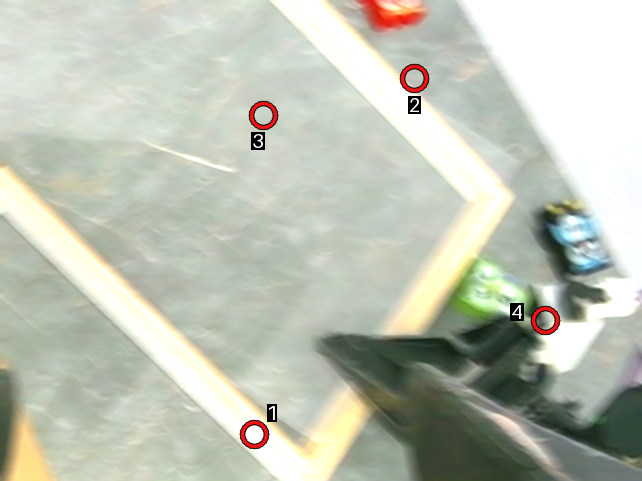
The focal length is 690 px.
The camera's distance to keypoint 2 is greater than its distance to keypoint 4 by 186 mm.
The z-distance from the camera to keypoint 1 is 446 mm.
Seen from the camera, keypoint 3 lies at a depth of 566 mm.
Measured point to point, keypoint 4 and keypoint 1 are 210 mm apart.
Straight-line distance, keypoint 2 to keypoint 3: 176 mm.
